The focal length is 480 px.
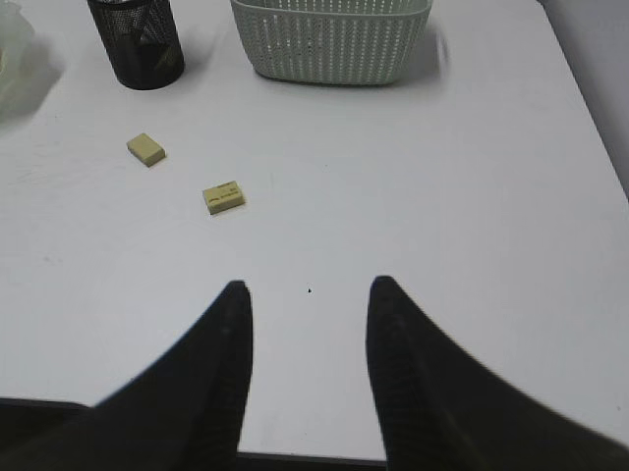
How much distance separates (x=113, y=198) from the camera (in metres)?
0.432

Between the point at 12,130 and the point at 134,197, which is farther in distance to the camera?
the point at 12,130

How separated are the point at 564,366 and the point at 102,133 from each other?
17.78 inches

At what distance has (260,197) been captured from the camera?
1.416ft

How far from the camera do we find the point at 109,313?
0.365 m

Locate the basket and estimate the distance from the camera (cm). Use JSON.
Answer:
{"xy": [331, 39], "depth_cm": 47.3}

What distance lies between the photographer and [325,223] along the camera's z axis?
1.357 ft

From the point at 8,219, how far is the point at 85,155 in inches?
3.49

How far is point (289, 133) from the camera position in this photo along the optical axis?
48.2 centimetres

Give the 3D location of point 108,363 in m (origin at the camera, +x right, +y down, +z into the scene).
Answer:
(-0.146, 0.103, 0.342)

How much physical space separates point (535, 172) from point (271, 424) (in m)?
0.319

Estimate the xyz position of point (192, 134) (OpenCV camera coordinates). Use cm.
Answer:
(-12.4, -8.2, 48.2)

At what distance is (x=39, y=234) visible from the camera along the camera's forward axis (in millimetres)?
409

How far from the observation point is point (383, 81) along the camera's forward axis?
52.0 centimetres

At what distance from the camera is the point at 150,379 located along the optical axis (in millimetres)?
76

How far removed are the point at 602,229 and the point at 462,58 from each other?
0.829 ft

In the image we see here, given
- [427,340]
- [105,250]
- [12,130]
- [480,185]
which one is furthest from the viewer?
[12,130]

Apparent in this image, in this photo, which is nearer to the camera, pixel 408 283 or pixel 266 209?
pixel 408 283
